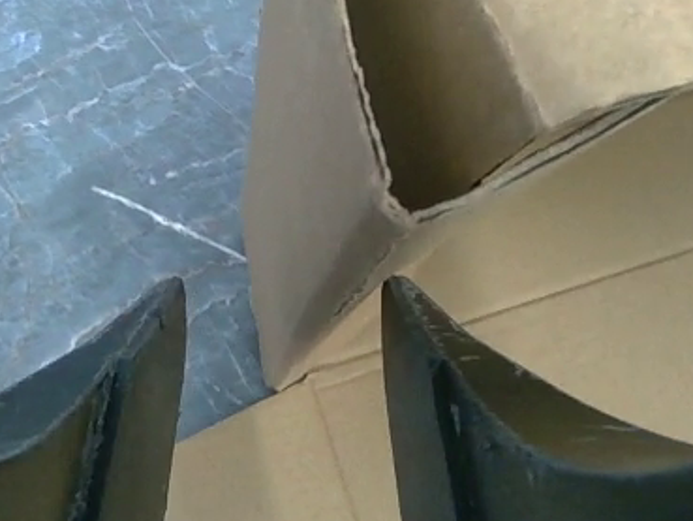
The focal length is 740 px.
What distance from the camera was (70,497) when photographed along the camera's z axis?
74 mm

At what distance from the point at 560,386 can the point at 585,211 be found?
6.4 cm

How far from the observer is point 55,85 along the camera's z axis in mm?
265

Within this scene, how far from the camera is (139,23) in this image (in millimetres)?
278

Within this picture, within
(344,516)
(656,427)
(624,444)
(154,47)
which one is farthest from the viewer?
(154,47)

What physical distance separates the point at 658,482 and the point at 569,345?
8.45 inches

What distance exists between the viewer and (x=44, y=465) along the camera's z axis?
6.7cm

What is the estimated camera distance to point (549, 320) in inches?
10.01

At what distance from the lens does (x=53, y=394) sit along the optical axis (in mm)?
89

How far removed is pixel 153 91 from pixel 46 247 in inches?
2.78

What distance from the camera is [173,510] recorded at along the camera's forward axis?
22.4 cm

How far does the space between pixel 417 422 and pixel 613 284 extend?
168mm

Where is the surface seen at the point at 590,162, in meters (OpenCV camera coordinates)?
(0.089, -0.036, 0.274)

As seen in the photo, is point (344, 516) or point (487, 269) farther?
point (487, 269)

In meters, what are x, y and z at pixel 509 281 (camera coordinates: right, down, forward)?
(0.055, 0.007, 0.256)

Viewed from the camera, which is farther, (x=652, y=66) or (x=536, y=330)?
(x=536, y=330)

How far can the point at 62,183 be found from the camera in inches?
9.95
